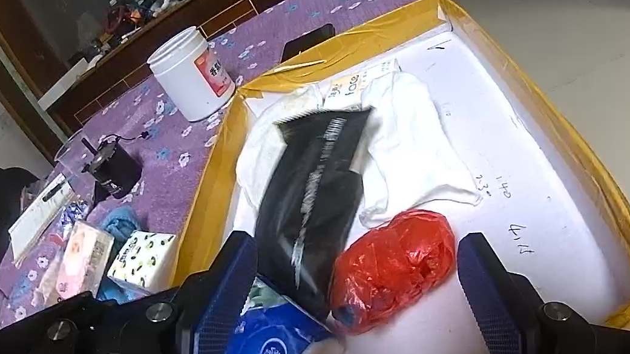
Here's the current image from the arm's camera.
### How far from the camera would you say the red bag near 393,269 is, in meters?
It's about 0.150 m away.

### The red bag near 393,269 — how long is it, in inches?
It comes to about 2.5 in.

